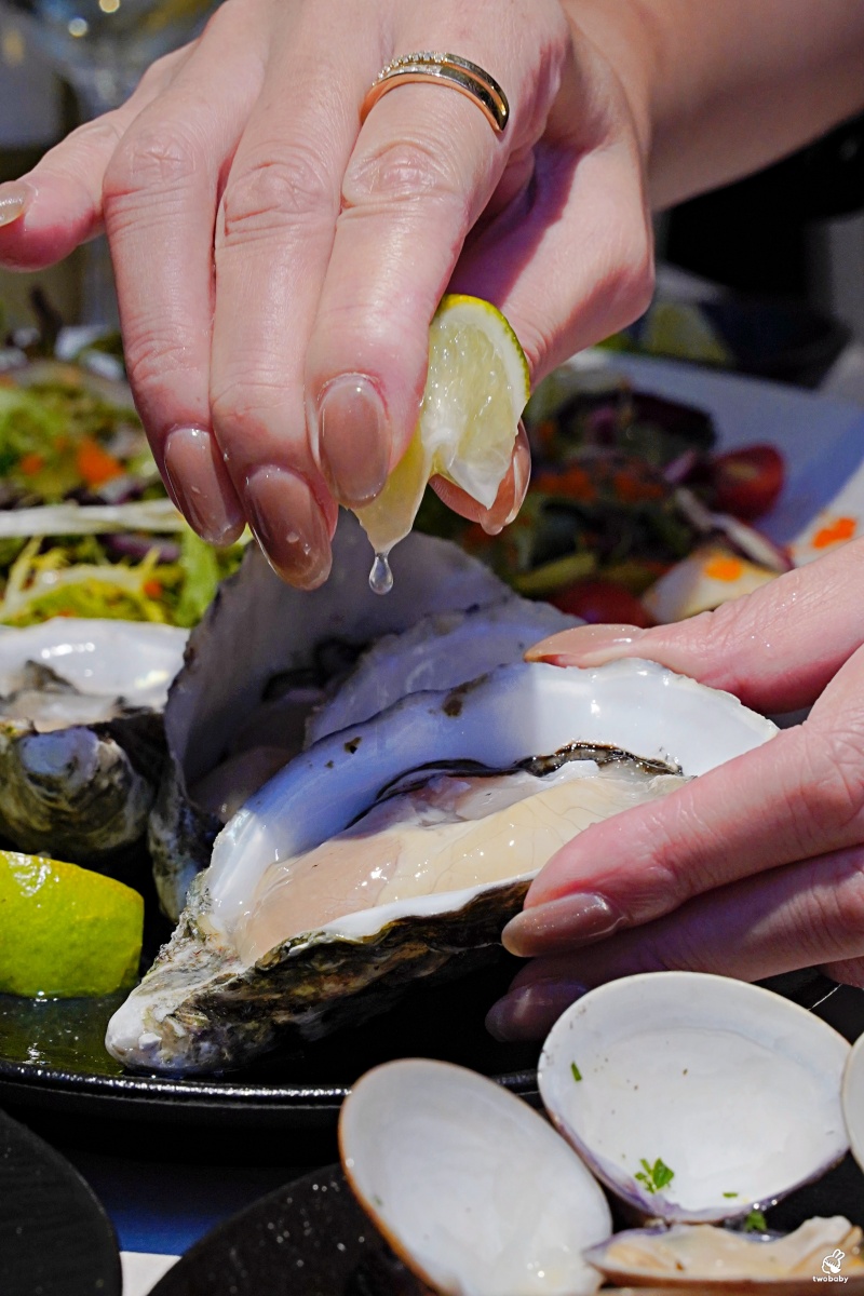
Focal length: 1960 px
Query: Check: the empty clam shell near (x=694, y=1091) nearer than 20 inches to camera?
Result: Yes.
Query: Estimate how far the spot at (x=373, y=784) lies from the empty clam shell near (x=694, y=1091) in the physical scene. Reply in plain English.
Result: The spot at (x=373, y=784) lies at a distance from the empty clam shell near (x=694, y=1091) of about 3.4 inches.
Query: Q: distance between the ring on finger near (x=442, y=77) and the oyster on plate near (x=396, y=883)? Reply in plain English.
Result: The straight-line distance between the ring on finger near (x=442, y=77) and the oyster on plate near (x=396, y=883) is 4.8 inches.
